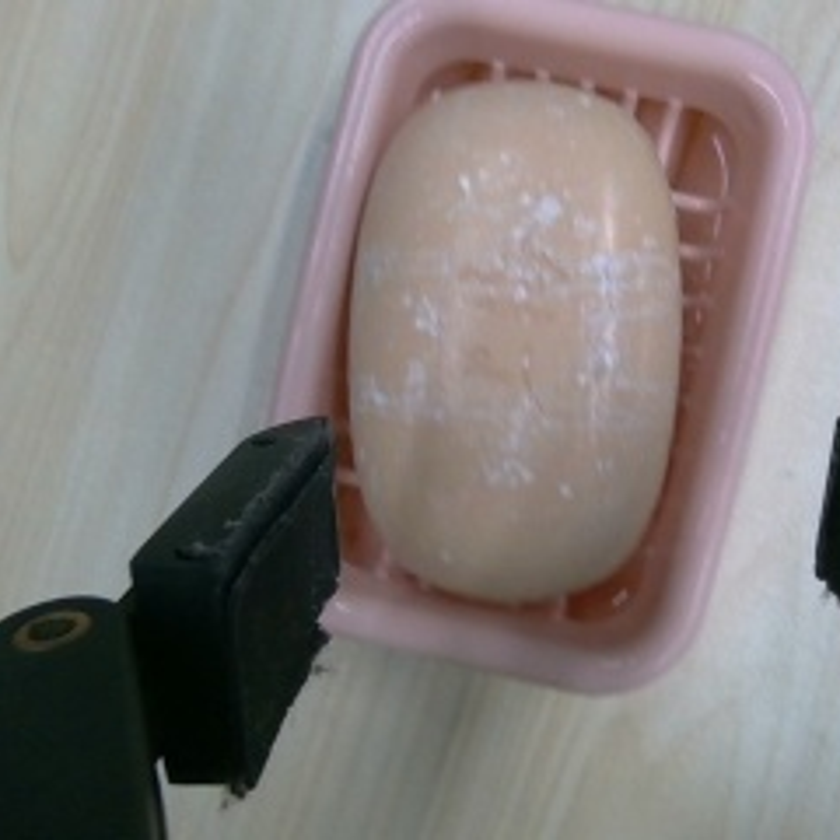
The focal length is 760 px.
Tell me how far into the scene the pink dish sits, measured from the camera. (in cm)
~13.6 cm
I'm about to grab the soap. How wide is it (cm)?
~5.5 cm
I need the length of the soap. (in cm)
~9.0 cm
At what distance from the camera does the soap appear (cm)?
~12.2 cm
